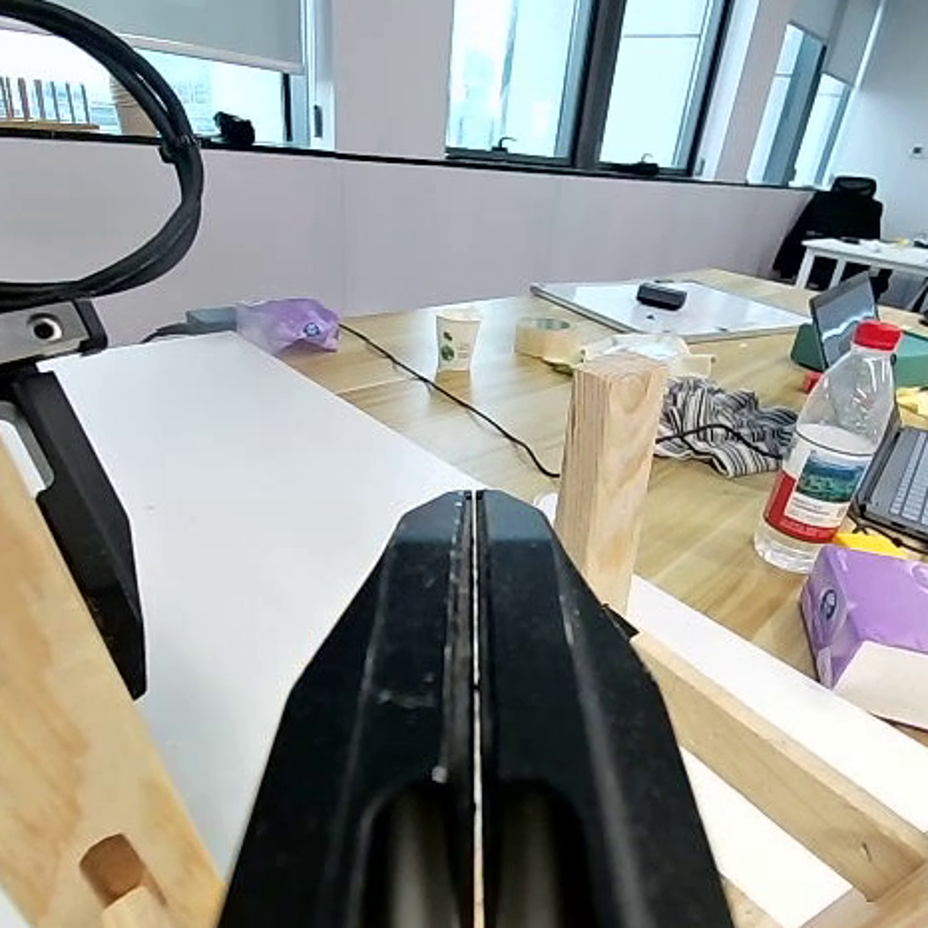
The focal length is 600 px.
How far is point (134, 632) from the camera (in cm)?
14.5
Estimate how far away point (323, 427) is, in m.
0.628
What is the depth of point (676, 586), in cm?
46.7
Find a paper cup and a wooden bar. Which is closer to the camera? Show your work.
Paper cup: at (455, 323), depth ≈ 80.4 cm
Wooden bar: at (614, 488), depth ≈ 17.1 cm
Comparison: 17.1 < 80.4
Closer to the camera: wooden bar
